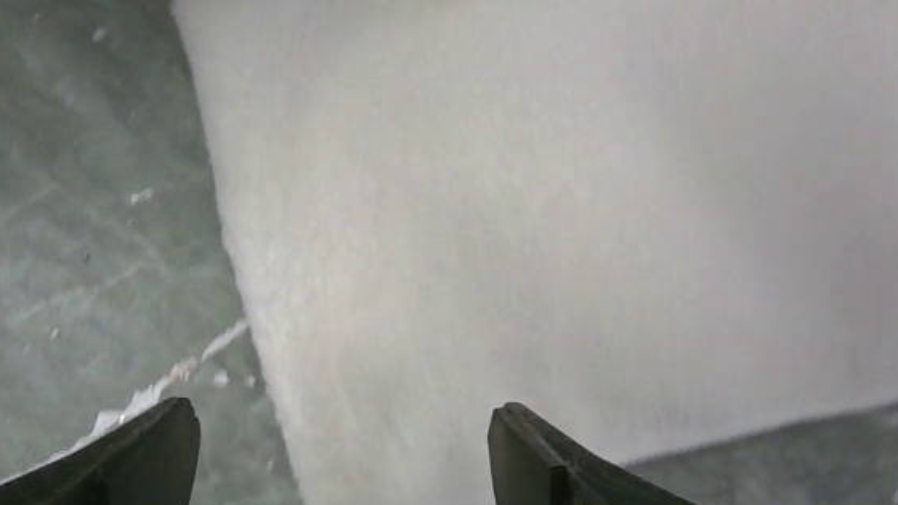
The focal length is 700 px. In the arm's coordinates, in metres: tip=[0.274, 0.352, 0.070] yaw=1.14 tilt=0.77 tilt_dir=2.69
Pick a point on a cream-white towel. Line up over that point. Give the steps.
Cream-white towel: pixel (622, 193)
Spot straight below the gripper: (348, 372)
Offset right in the image ≈ 0.076 m
Offset up in the image ≈ 0.052 m
Image right, in the arm's axes = (cos(yaw), sin(yaw)) = (cos(1.14), sin(1.14)) = (0.418, 0.909)
Image up, in the arm's axes = (-sin(yaw), cos(yaw)) = (-0.909, 0.418)
Move = offset right × image right + offset up × image up = 0.076 × (0.418, 0.909) + 0.052 × (-0.909, 0.418) = (-0.015, 0.091) m
New position = tip + move = (0.274, 0.352) + (-0.015, 0.091) = (0.259, 0.443) m
Length of the move = √((-0.015)² + 0.091²) = 0.092 m
Already lined up (within 0.02 m)? 0.092 ≥ 0.02, so no
